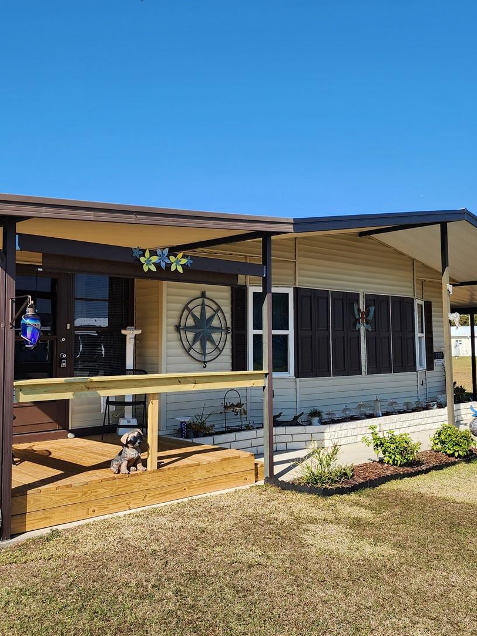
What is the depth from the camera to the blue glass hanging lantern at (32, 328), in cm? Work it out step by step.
Edges: (31, 300), (30, 349)
Physical size across the view ≈ 36.4 cm
Size in the image = sqrt((31 - 30)^2 + (349 - 300)^2) = 49 px
Focal length ≈ 580 px
Depth = focal length * physical size / size in the image = 580 * 36.4 / 49 = 430.9 cm
